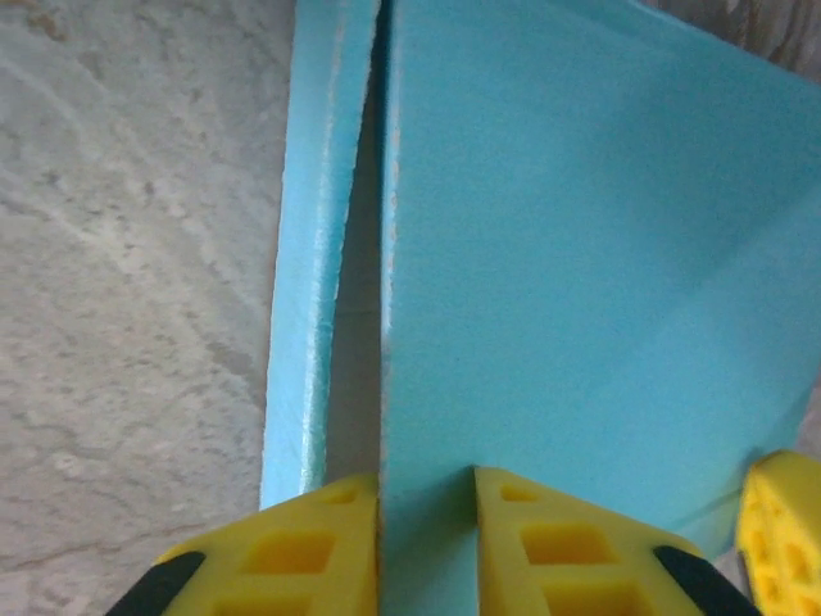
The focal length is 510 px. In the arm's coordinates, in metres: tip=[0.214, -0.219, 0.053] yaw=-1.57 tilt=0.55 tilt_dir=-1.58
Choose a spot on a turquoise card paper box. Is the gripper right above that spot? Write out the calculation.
Turquoise card paper box: at (603, 180)
Where the gripper would land: (423, 498)
Offset right in the image ≈ 0.053 m
Offset up in the image ≈ 0.050 m
Image right, in the arm's axes = (cos(yaw), sin(yaw)) = (cos(-1.57), sin(-1.57)) = (0.001, -1.000)
Image up, in the arm's axes = (-sin(yaw), cos(yaw)) = (1.000, 0.001)
Move = offset right × image right + offset up × image up = 0.053 × (0.001, -1.000) + 0.050 × (1.000, 0.001) = (0.050, -0.053) m
Target = tip + move = (0.214, -0.219) + (0.050, -0.053) = (0.264, -0.272) m
Length of the move = √(0.050² + (-0.053)²) = 0.073 m
Lined up (within 0.02 m)? 0.073 ≥ 0.02, so no
